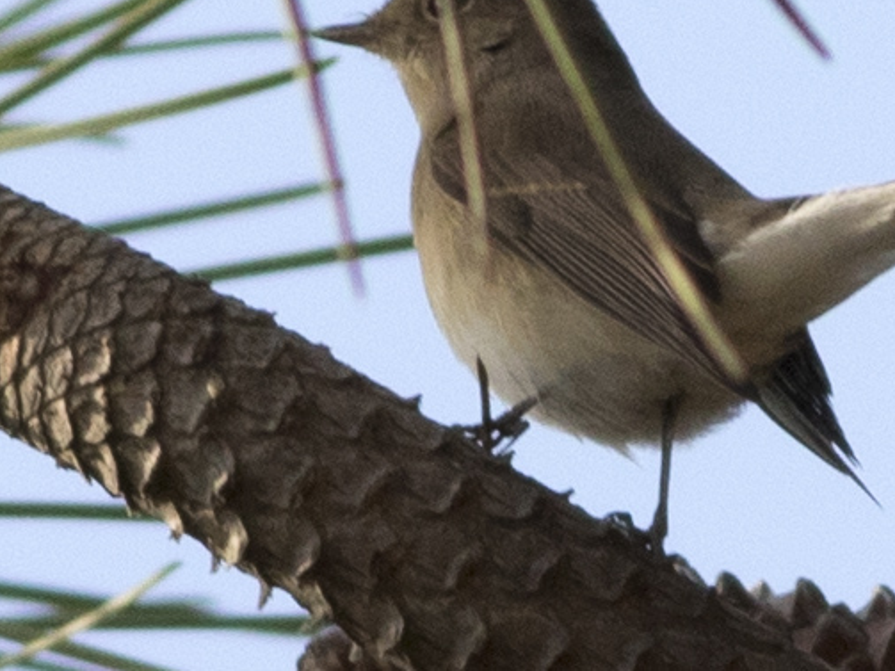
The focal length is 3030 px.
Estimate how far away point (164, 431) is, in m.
0.252
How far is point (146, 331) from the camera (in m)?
0.254
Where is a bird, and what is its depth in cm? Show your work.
Location: (598, 255)
Endpoints: (315, 32), (863, 488)
Apparent size = sqrt((863 - 315)^2 + (488 - 32)^2) = 713 px
True size ≈ 9.9 cm
Distance = focal length * true size / apparent size = 3030 * 9.9 / 713 = 42.1 cm
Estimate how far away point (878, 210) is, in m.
0.374
